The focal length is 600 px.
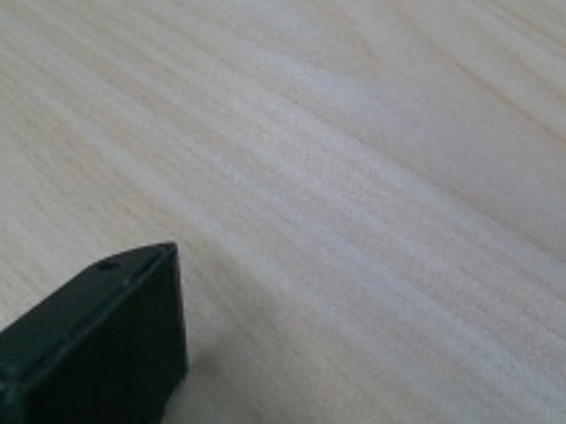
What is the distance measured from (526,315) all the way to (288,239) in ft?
0.15

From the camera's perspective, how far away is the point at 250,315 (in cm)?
10.6

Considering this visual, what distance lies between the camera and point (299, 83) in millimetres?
129

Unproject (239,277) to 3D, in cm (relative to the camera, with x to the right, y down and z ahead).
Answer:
(-0.7, 1.2, 11.0)

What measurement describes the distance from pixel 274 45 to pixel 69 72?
45 millimetres

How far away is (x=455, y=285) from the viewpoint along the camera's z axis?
10.1cm

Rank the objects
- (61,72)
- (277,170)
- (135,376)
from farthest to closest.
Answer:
(61,72) → (277,170) → (135,376)

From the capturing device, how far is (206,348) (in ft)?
0.34

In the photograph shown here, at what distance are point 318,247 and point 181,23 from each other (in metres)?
0.07

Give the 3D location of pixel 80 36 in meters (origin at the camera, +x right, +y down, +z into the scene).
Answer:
(-0.045, -0.039, 0.146)

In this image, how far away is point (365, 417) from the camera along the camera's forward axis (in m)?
0.09

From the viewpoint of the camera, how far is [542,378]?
9.1cm

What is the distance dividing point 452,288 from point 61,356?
0.07 meters

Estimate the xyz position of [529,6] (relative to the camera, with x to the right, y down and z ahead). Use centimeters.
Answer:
(5.6, -4.8, 13.0)

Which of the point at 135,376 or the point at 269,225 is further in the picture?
the point at 269,225

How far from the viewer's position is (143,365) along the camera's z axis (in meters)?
0.07

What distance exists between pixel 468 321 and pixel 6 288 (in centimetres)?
8.2

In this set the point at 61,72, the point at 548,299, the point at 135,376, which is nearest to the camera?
the point at 135,376

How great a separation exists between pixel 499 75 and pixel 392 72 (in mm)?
23

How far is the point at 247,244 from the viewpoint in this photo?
0.11 meters

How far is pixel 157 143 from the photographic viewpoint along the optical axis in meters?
0.13

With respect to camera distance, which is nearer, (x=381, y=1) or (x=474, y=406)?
(x=474, y=406)

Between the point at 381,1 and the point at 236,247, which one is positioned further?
the point at 381,1
